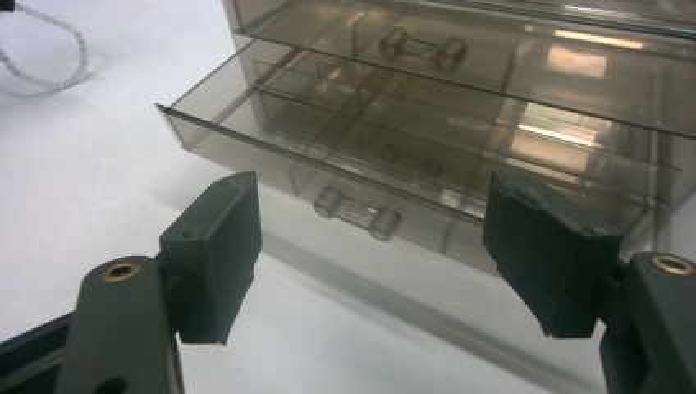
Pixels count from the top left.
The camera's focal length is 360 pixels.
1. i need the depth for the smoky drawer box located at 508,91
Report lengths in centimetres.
Approximately 14.7 cm.
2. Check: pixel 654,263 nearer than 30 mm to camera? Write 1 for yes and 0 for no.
0
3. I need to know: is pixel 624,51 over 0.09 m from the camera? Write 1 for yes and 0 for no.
1
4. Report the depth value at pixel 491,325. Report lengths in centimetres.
Approximately 16.0 cm.
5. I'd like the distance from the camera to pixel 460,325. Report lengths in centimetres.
Approximately 16.0 cm.
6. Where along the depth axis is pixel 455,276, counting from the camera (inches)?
Approximately 6.9 in.
